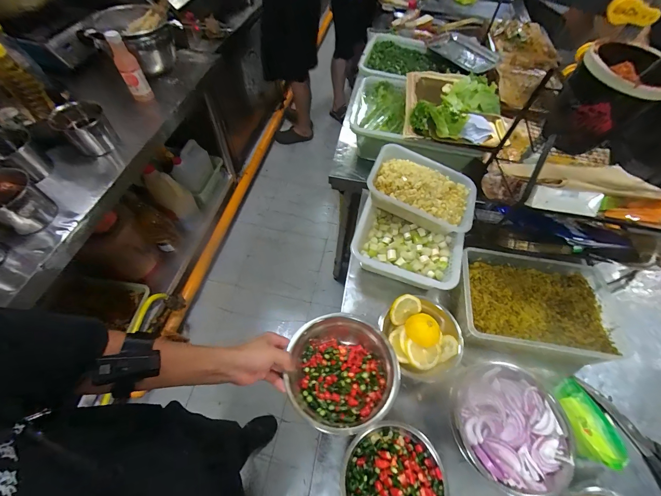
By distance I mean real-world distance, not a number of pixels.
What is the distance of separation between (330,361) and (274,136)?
1978 millimetres

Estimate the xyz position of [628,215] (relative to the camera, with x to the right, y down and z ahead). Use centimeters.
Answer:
(56.9, -6.2, 55.0)

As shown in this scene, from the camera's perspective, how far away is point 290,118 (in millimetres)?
2106

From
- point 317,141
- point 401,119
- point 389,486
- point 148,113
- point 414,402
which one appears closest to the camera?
point 389,486

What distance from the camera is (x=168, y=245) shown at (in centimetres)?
127.6

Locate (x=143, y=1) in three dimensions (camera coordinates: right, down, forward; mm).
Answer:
(-593, -782, 916)

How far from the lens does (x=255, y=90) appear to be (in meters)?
1.801

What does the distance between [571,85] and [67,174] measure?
1191mm

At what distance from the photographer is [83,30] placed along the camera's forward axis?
814mm

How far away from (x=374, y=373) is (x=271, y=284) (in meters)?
1.141

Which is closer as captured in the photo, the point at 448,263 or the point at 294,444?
the point at 448,263

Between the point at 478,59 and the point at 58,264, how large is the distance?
1438mm

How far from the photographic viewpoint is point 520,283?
64.5 centimetres

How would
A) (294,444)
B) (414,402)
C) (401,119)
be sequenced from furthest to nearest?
1. (294,444)
2. (401,119)
3. (414,402)

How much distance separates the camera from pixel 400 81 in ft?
2.992

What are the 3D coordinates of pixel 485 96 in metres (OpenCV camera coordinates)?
(0.446, -0.434, 0.828)

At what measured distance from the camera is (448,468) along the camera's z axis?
0.497 metres

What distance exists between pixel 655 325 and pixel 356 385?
69.9 cm

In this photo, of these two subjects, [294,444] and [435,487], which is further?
[294,444]

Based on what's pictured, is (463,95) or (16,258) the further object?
(463,95)

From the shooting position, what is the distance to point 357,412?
46.2cm

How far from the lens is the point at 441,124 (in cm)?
73.4

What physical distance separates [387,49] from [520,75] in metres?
0.501
